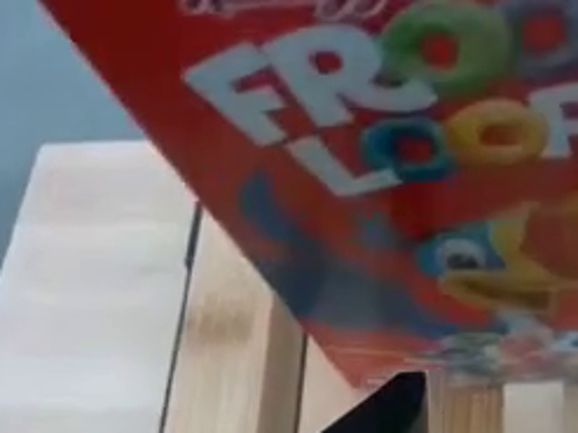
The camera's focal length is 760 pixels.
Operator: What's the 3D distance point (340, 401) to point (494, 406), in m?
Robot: The distance is about 0.033 metres.
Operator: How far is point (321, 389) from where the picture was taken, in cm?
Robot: Point (321, 389) sits about 16.4 centimetres away.
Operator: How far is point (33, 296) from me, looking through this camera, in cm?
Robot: I'd say 37.0 centimetres.
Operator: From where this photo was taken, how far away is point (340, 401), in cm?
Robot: Looks like 16.0 centimetres.
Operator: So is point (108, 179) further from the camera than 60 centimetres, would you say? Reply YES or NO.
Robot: NO
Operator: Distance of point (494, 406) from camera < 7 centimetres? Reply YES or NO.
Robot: NO
